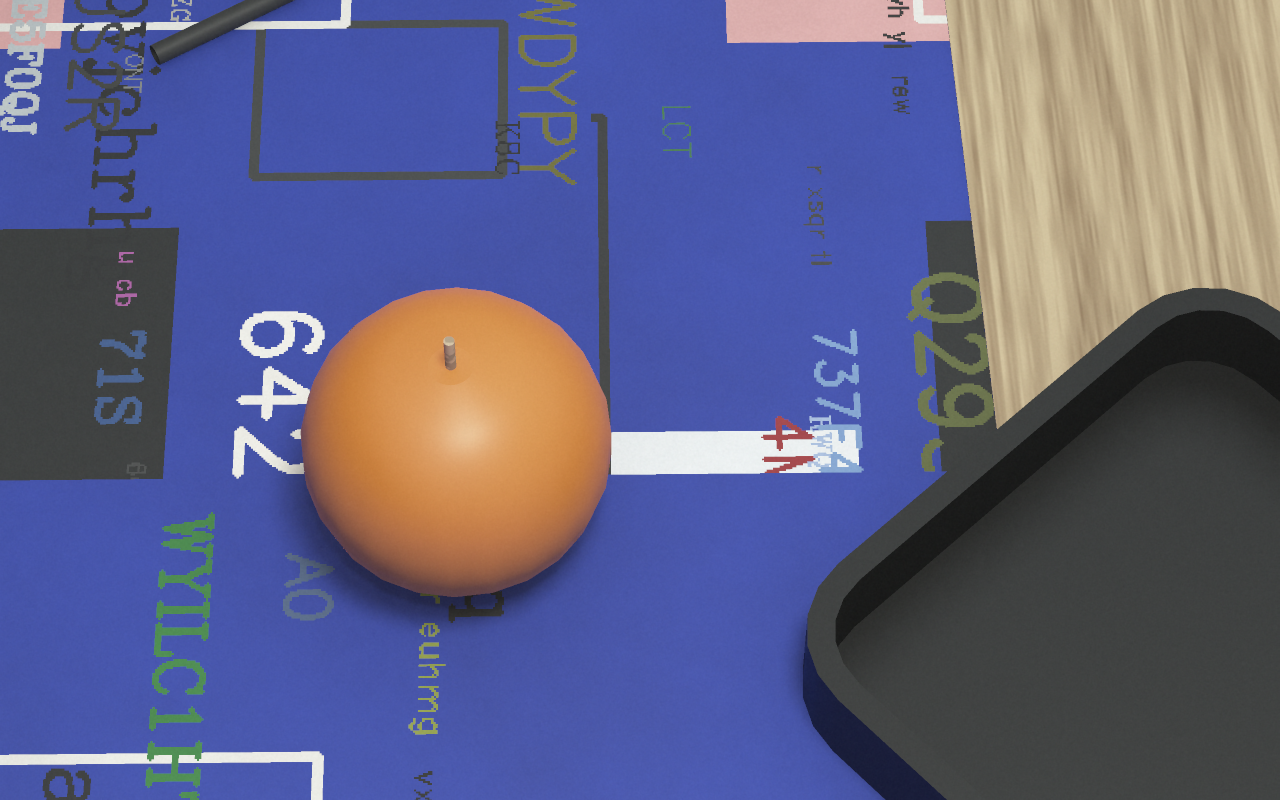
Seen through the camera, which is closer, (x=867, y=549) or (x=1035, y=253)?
(x=867, y=549)

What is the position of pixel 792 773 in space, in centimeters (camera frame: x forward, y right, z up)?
(84.3, 3.5, -8.5)

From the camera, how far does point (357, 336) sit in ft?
2.750

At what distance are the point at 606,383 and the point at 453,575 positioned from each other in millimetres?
87

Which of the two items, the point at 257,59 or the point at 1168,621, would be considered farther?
the point at 257,59

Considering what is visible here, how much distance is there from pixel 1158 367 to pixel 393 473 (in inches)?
7.79

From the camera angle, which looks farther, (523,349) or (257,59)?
(257,59)

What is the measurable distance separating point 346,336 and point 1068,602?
18.0cm

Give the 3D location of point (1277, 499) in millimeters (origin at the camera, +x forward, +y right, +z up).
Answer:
(878, 152, -24)

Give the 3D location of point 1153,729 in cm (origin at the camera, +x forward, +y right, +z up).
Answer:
(84.5, 11.8, -7.6)

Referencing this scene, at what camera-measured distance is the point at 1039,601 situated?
0.863m

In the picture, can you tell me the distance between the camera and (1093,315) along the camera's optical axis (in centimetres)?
90.9

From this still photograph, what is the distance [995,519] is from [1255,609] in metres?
0.064

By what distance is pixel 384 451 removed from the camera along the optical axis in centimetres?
81.9

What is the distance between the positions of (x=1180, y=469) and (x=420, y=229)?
0.650 feet

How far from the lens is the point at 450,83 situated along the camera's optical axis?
0.947 m

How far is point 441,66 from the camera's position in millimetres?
950

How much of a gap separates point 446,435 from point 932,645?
128 mm

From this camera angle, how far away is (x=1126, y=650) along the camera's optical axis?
856 mm

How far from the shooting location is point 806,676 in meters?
0.842

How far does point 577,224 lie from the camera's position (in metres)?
0.924
